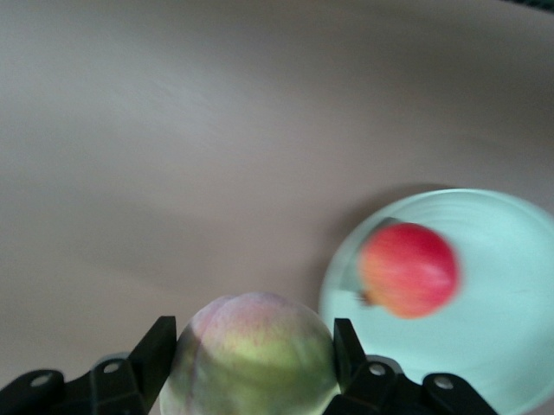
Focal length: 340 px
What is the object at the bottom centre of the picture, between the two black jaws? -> It is a rounded, fruit-like object with mottled green and pink colouring.
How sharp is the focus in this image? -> Rather soft and blurry.
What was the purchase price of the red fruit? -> The photo cannot show this.
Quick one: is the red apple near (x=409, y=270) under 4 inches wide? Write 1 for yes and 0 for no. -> 1
